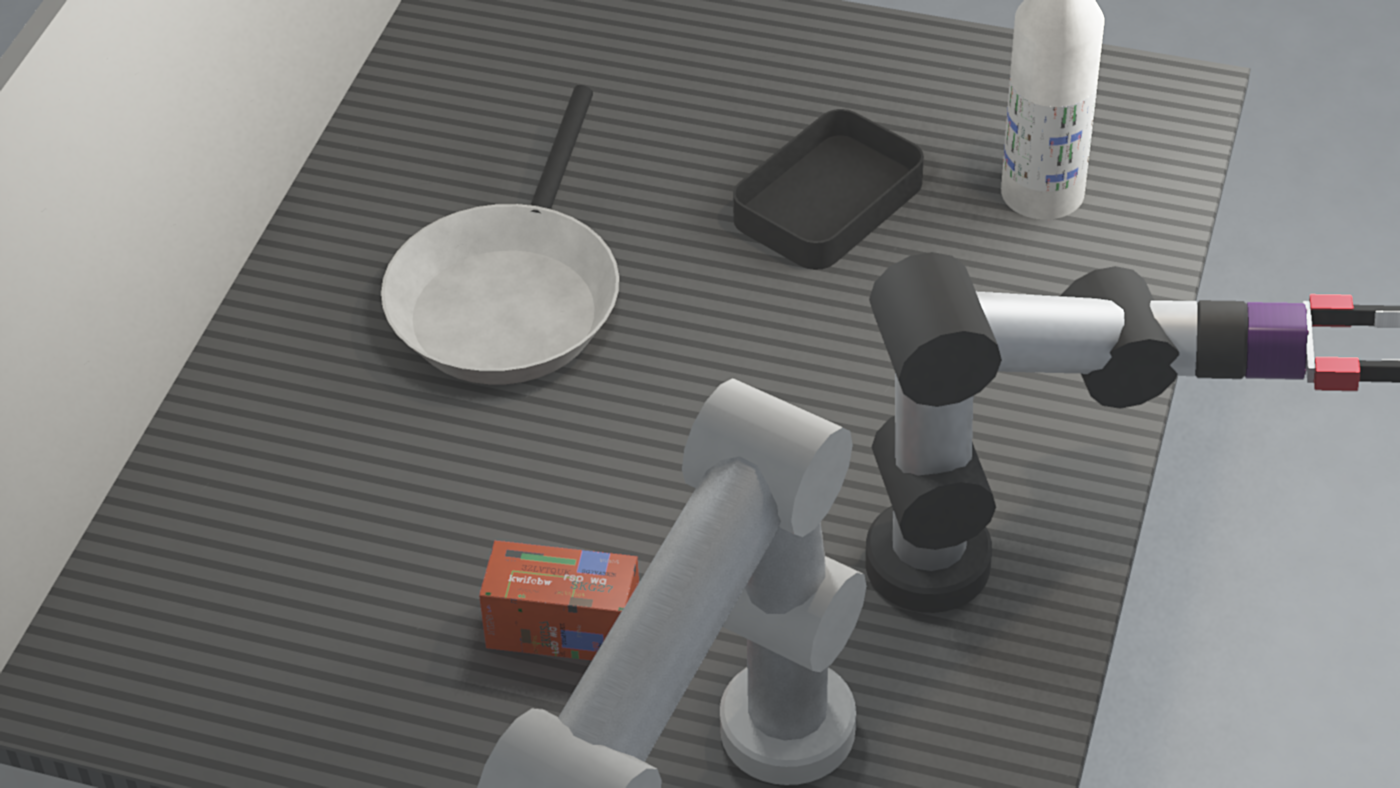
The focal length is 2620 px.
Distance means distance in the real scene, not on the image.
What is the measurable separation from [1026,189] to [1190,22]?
4.884 ft

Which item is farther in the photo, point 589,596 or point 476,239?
point 476,239

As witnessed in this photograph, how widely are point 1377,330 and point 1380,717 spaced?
668mm

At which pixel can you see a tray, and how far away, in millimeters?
[828,188], 2796 millimeters

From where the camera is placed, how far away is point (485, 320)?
267.2cm

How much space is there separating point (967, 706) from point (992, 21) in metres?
2.01

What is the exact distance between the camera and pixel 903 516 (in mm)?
2304

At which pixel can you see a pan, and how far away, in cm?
(505, 281), 271.0 cm

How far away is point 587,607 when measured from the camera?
2320 mm

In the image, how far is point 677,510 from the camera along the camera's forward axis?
8.190ft

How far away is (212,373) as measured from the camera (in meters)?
2.63

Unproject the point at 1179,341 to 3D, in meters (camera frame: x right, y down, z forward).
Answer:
(0.432, -0.047, 2.363)

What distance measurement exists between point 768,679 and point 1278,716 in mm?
1192

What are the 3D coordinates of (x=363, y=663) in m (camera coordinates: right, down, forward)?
(-0.305, 0.245, 2.380)

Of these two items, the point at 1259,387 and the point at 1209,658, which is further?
the point at 1259,387

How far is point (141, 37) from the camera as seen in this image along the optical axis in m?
2.41

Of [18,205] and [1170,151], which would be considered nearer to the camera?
[18,205]

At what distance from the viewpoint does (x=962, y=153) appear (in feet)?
9.30

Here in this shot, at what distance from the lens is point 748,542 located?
1947mm
